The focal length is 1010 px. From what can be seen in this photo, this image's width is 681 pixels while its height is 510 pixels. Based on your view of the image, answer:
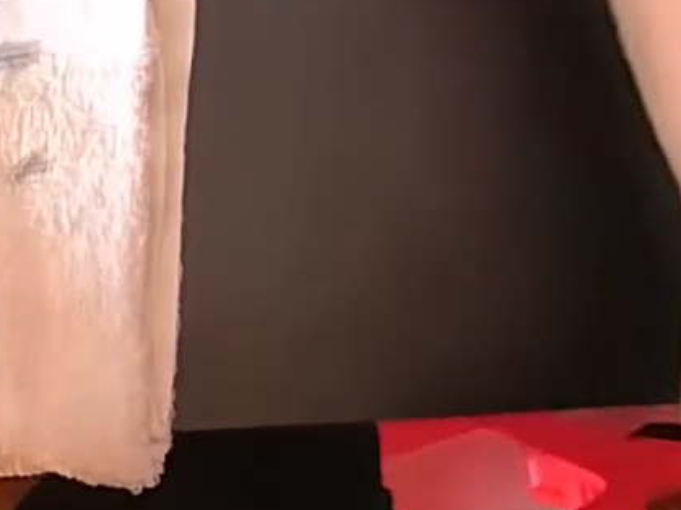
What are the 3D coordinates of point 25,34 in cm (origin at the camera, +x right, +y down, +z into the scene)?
(-9.9, -7.0, 31.2)

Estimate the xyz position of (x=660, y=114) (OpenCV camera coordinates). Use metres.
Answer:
(0.089, -0.040, 0.331)

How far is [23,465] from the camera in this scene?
0.953 ft

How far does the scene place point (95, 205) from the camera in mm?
308

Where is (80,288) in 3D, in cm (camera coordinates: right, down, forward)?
(-8.0, 1.0, 30.6)

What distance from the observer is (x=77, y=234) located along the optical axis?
0.307 metres

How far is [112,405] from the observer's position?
0.302 metres

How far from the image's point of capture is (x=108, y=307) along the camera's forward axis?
306 mm

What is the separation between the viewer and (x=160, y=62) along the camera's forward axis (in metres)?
0.320

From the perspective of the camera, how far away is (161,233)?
320mm

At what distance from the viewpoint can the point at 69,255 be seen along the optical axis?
306 mm

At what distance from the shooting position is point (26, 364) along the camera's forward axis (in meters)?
0.292
